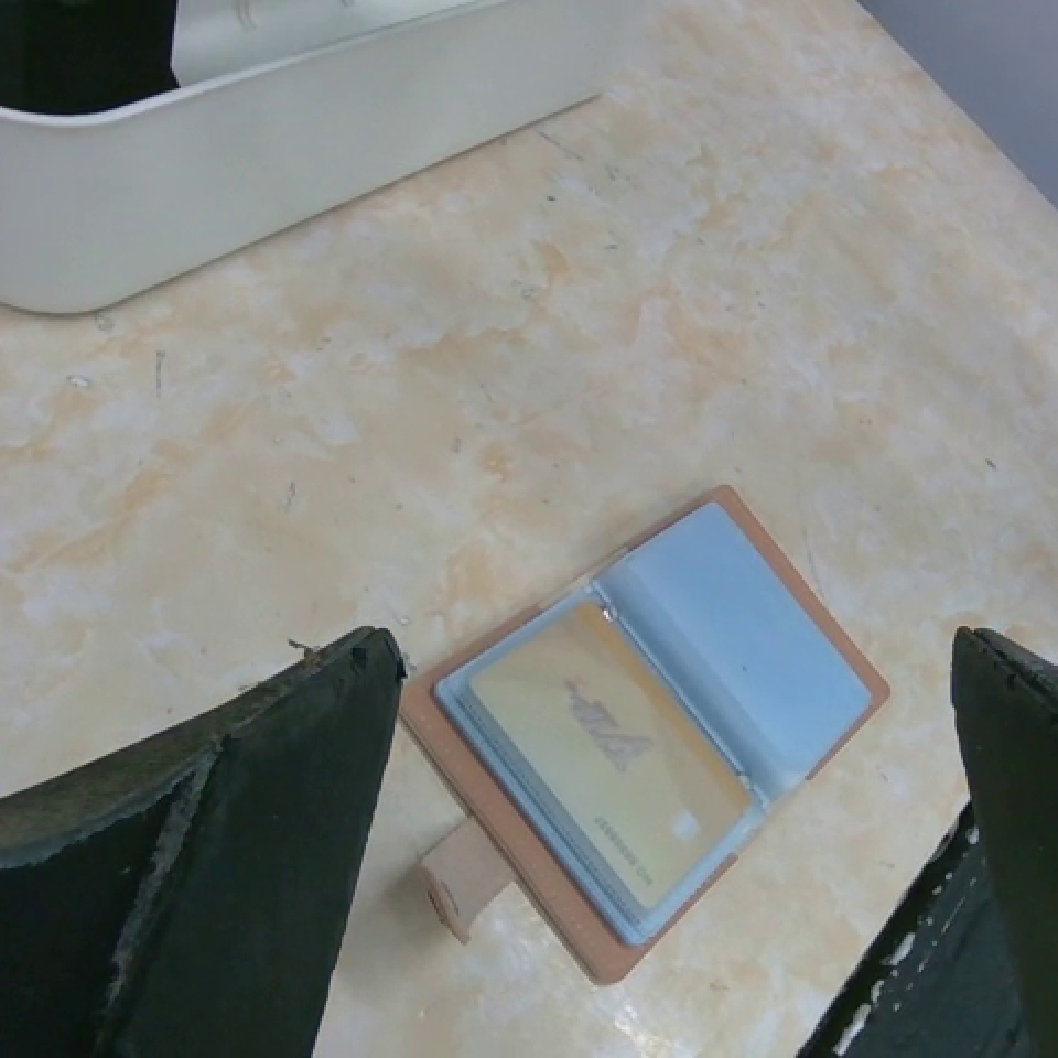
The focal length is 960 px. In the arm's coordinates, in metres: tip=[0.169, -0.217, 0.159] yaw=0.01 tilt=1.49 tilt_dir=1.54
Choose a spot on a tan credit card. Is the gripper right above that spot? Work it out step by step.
Tan credit card: pixel (589, 715)
Going straight down, the gripper lands at: (447, 880)
Offset right in the picture ≈ 0.037 m
Offset up in the picture ≈ 0.053 m
Picture right, in the arm's axes = (cos(yaw), sin(yaw)) = (cos(0.01), sin(0.01)) = (1.000, 0.010)
Picture up, in the arm's axes = (-sin(yaw), cos(yaw)) = (-0.010, 1.000)
Move = offset right · picture right + offset up · picture up = 0.037 · (1.000, 0.010) + 0.053 · (-0.010, 1.000) = (0.036, 0.053) m
New position = tip + move = (0.169, -0.217) + (0.036, 0.053) = (0.205, -0.164) m
Distance to move = √(0.036² + 0.053²) = 0.064 m
Lined up (within 0.02 m)? 0.064 ≥ 0.02, so no
